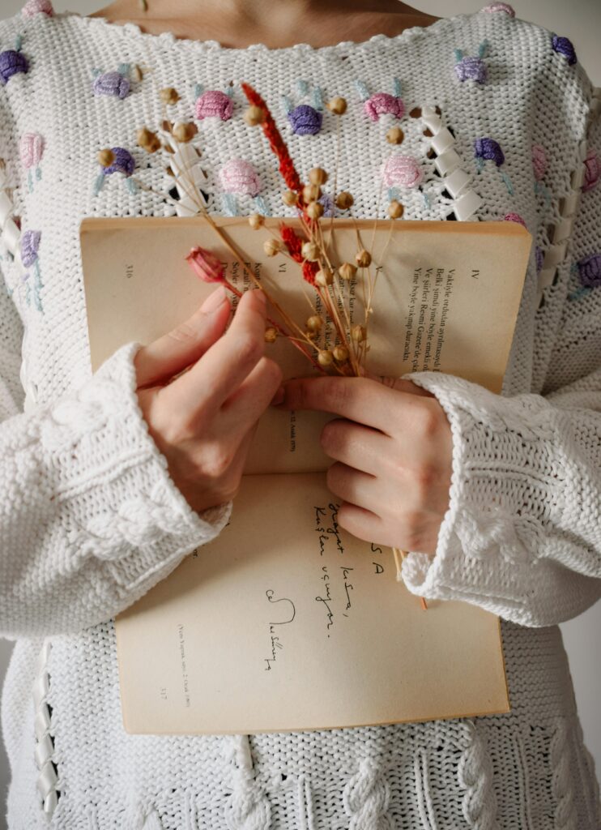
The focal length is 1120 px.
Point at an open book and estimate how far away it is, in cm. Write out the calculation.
Position in the image: (284, 532)
Edge pixels: (288, 727), (334, 220)
Apparent span = √((334 - 288)² + (727 - 220)²) = 509 px
Physical span ≈ 23.5 cm
Depth = focal length · physical span / apparent span = 1120 · 23.5 / 509 = 51.7 cm
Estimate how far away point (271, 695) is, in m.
0.515
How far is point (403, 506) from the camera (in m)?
0.499
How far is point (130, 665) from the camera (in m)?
0.519
